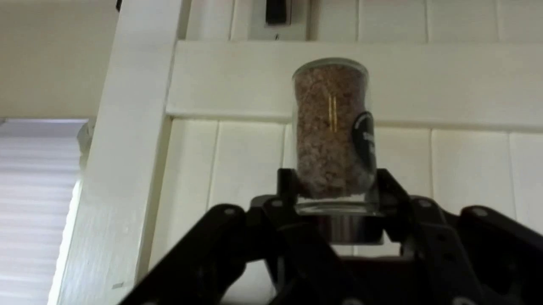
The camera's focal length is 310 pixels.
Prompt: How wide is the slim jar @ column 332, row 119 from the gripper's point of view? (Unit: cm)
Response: I'd say 4.0 cm.

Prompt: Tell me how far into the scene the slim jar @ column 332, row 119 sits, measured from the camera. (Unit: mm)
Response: 152 mm.

